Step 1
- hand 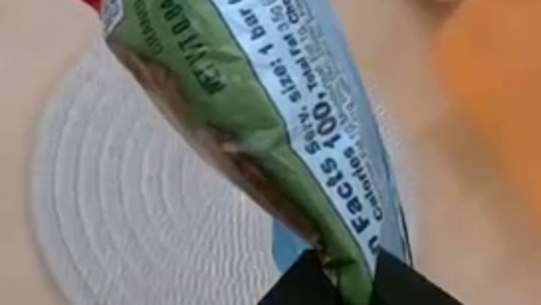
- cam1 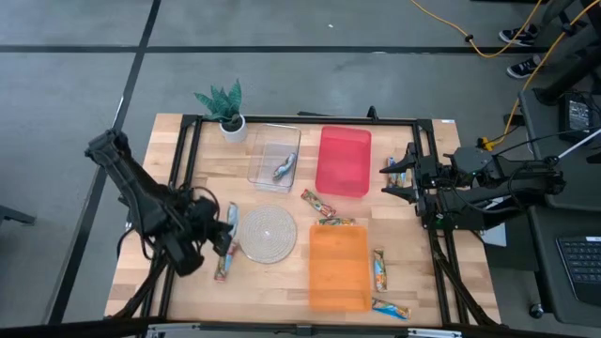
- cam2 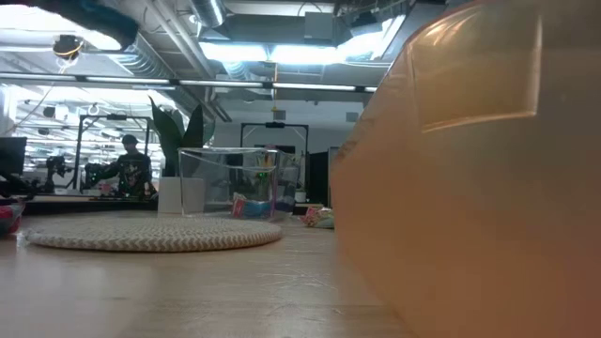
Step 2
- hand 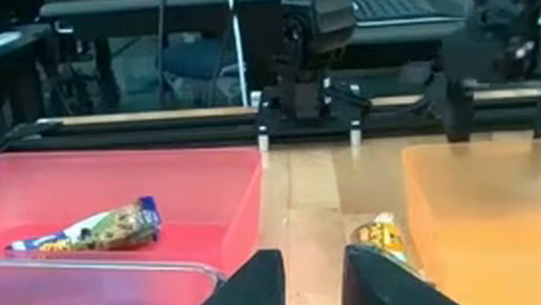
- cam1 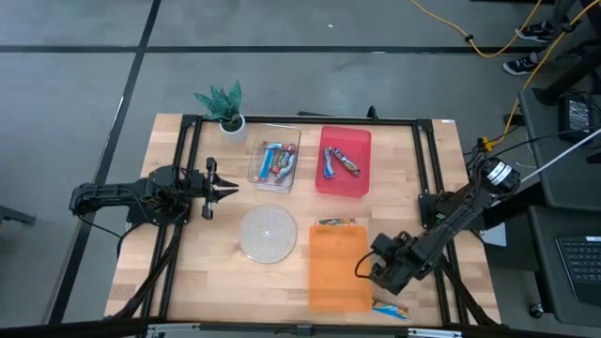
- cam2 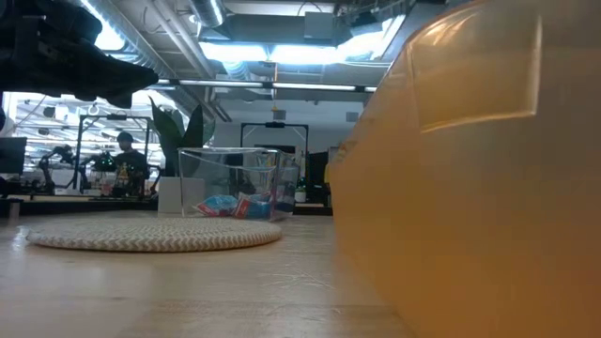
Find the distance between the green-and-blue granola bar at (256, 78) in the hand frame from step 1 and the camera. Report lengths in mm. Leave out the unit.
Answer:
88
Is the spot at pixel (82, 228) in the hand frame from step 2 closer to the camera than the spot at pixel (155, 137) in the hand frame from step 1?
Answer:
No
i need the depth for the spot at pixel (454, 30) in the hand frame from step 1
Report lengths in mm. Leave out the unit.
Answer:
404
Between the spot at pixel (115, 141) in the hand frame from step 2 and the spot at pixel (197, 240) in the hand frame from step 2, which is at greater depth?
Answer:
spot at pixel (115, 141) in the hand frame from step 2
